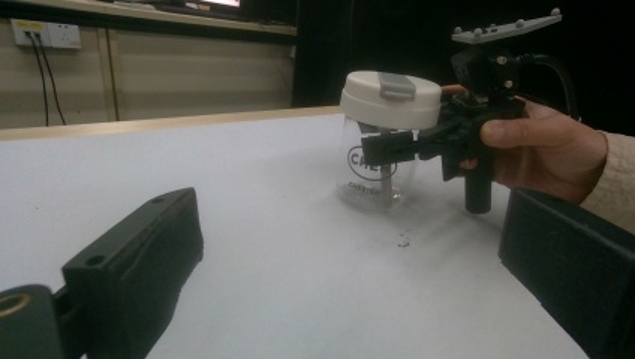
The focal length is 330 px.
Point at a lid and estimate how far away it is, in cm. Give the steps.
Pixel: (388, 100)
Edges: (342, 95), (439, 106)
Apparent span = √((439 - 342)² + (106 - 95)²) = 98 px
Actual span ≈ 7.6 cm
Depth = focal length × actual span / apparent span = 330 × 7.6 / 98 = 25.6 cm
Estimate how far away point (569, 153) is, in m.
0.239
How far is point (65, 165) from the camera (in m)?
0.295
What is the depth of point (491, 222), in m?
0.322
